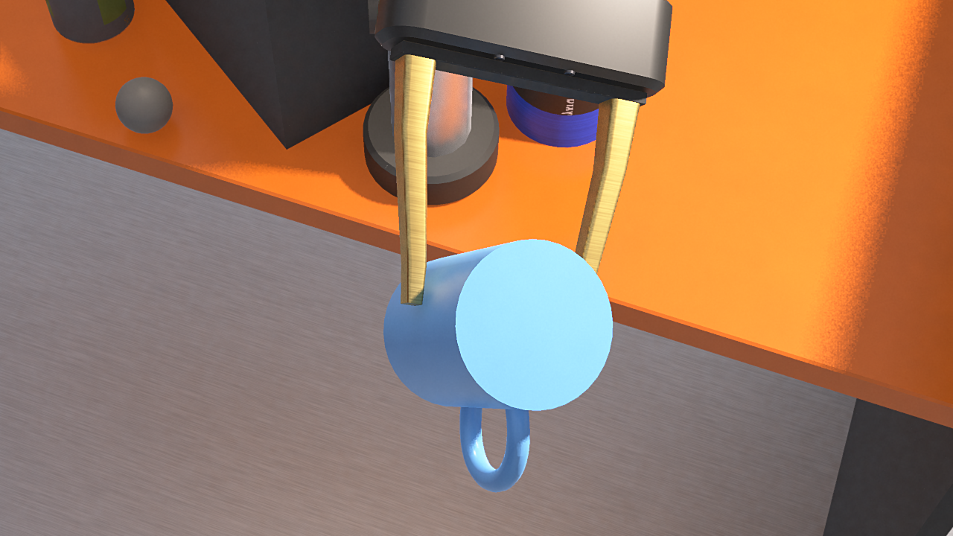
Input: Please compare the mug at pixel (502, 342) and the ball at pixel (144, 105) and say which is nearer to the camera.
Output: mug
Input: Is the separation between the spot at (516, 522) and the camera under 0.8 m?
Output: no
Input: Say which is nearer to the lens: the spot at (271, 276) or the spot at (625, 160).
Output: spot at (625, 160)
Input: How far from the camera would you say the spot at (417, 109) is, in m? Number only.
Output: 0.639
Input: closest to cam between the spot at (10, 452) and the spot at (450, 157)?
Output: spot at (450, 157)
